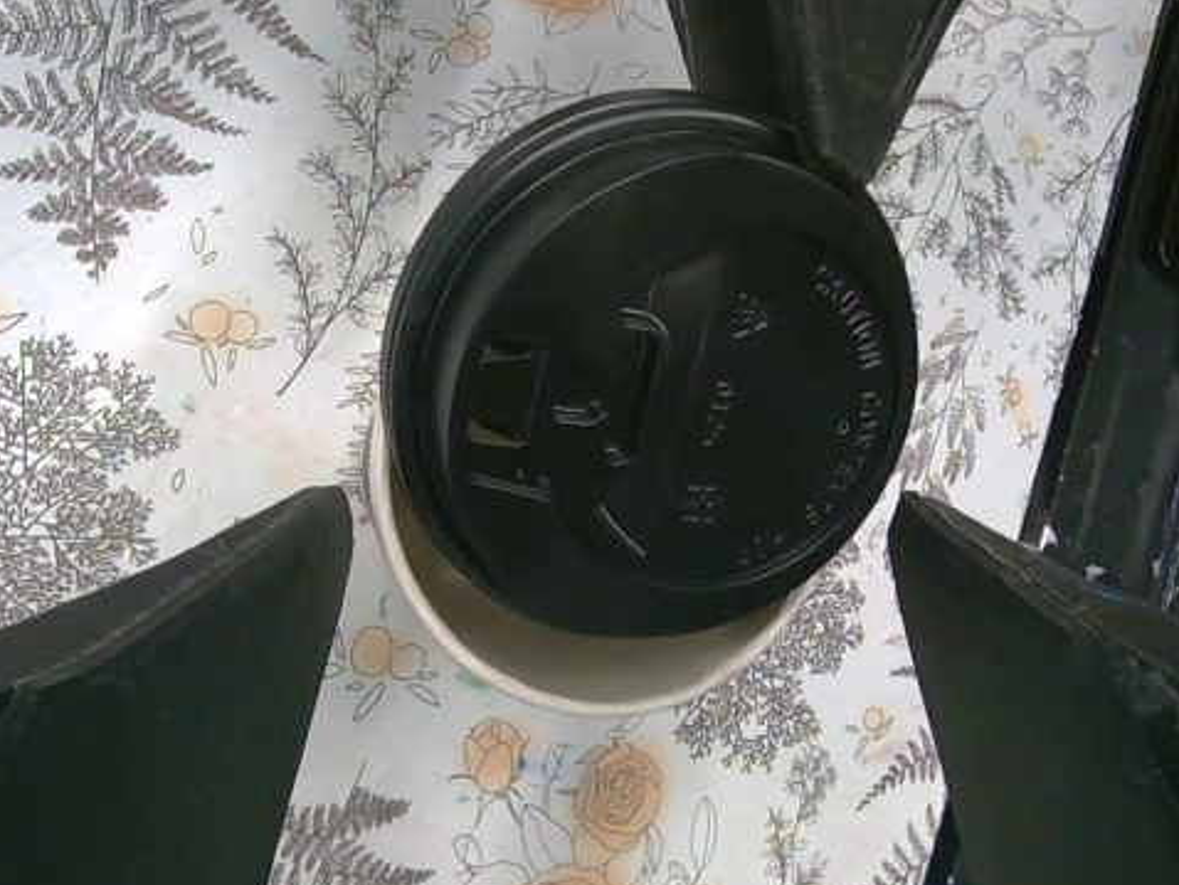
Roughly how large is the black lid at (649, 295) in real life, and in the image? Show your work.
Physical span ~ 8.0 cm
Endpoints: (649, 97), (649, 634)
Span in the image = 634 - 97 = 537 px
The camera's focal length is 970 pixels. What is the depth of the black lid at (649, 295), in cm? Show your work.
Depth = focal length * physical span / span in the image = 970 * 8.0 / 537 = 14.5 cm
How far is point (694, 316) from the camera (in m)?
0.139
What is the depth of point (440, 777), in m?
0.255
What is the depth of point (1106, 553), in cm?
36.5
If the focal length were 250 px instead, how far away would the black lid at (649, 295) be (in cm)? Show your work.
Depth = focal length * physical span / span in the image = 250 * 8.0 / 537 = 3.7 cm
